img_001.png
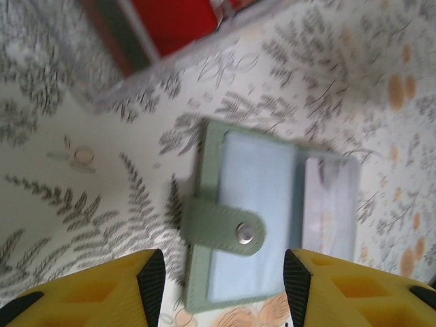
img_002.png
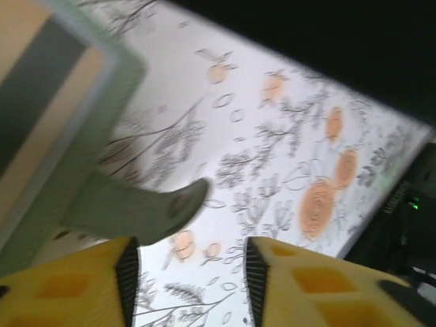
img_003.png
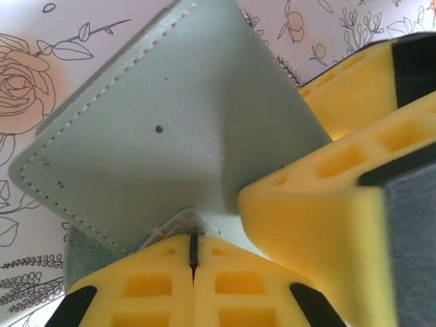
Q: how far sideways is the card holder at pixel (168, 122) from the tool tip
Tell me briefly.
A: 6 millimeters left to line up with the card holder at pixel (168, 122).
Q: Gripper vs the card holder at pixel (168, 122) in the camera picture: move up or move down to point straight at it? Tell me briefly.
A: Looks like up.
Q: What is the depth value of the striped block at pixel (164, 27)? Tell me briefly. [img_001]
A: I'd estimate 87 millimeters.
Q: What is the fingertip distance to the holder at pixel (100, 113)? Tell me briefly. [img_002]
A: Looks like 54 millimeters.
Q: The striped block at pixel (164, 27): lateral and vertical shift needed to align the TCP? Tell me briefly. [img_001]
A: Shift 21 millimeters left and 74 millimeters up.
